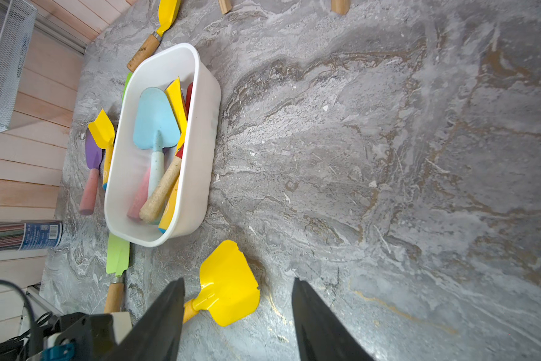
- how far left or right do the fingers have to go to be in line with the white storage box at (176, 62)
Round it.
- left by 9cm
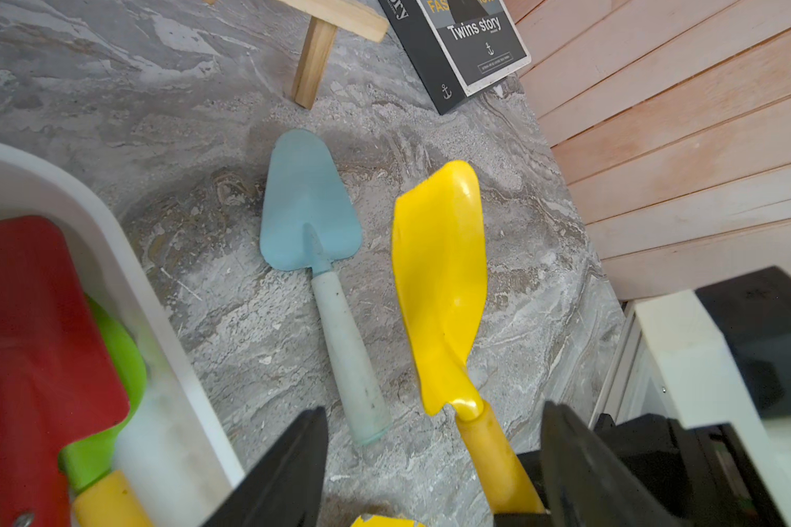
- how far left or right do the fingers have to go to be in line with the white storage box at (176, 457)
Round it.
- left by 13cm
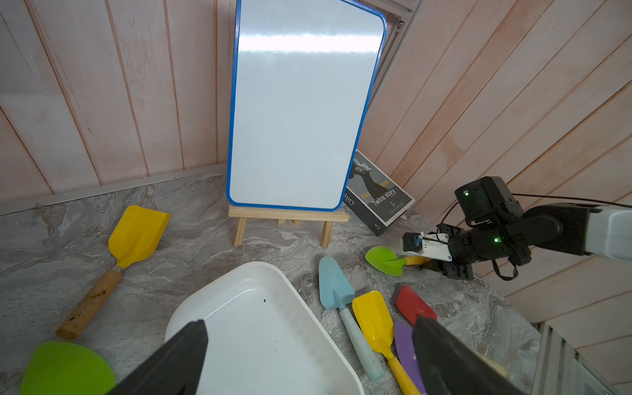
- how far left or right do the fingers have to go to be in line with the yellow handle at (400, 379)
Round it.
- right by 14cm
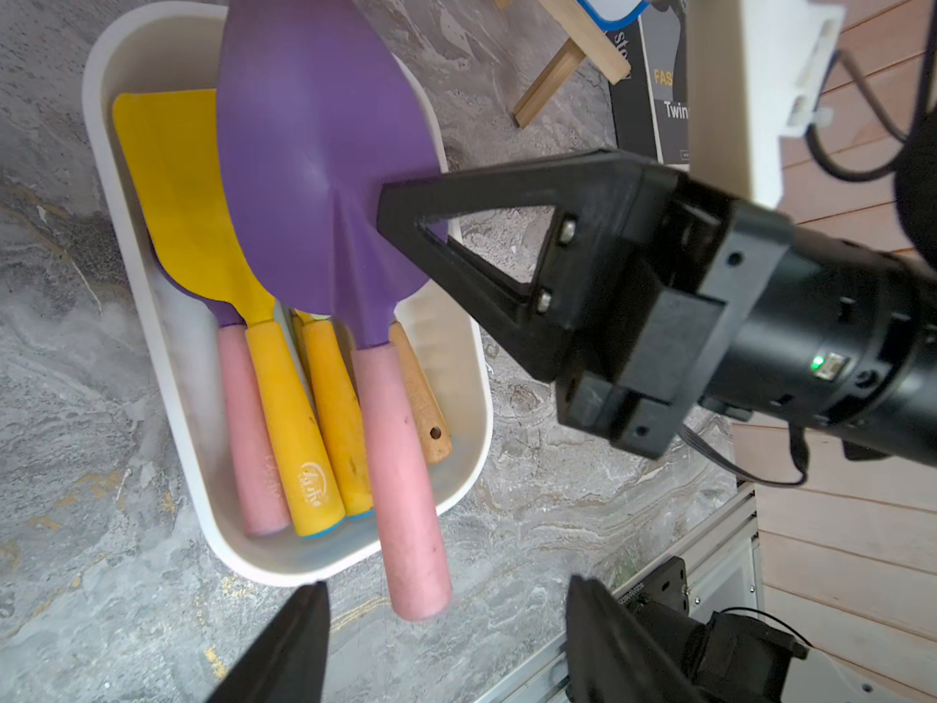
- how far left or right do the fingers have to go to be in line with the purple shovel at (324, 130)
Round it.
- left by 4cm
